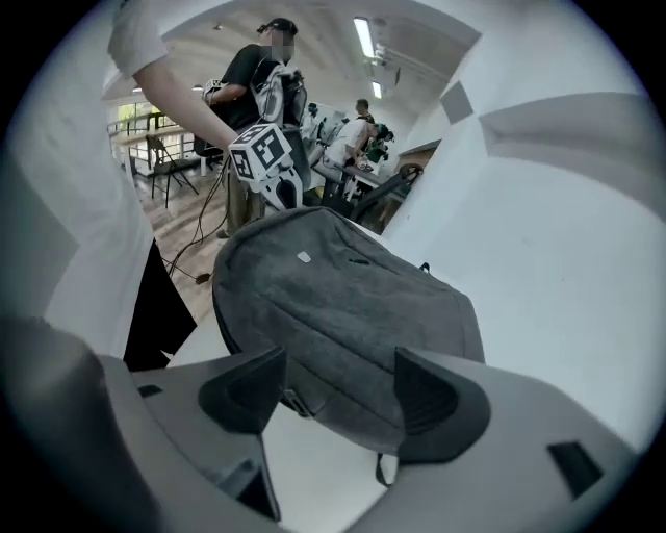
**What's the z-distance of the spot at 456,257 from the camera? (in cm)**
I'd say 60.8 centimeters.

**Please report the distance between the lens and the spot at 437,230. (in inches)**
About 33.6 inches from the camera.

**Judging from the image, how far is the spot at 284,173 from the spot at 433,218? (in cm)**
approx 90.1 centimeters

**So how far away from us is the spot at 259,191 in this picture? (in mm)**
I'd say 259 millimeters.

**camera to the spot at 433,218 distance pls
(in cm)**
Estimated at 83.8 centimeters.

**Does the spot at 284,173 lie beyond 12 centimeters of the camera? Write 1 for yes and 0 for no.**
1

